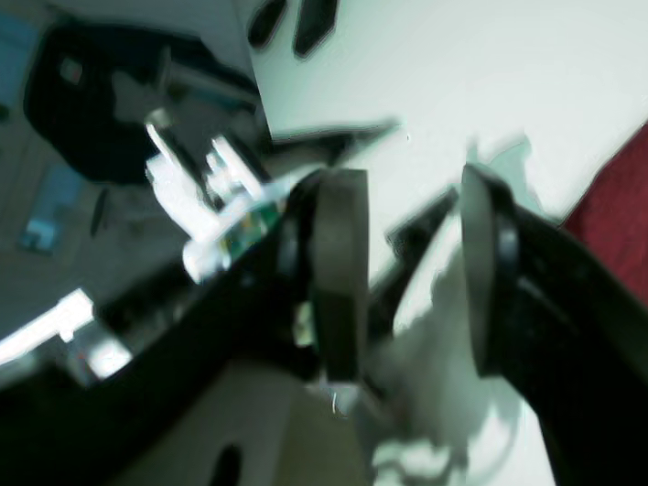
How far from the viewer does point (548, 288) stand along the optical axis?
0.248 feet

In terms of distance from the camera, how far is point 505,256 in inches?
3.26

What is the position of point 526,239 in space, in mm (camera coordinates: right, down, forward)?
(36, -1, 84)

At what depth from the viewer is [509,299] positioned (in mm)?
85

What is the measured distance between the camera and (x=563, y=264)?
0.251 ft

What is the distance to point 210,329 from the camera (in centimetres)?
7.5

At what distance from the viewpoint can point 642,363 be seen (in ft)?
0.182

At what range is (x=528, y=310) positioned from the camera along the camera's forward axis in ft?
0.265

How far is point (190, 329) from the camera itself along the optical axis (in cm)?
7.6

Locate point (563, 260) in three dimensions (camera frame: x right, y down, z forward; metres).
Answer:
(0.039, 0.003, 0.078)

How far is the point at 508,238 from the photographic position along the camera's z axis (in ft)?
0.273
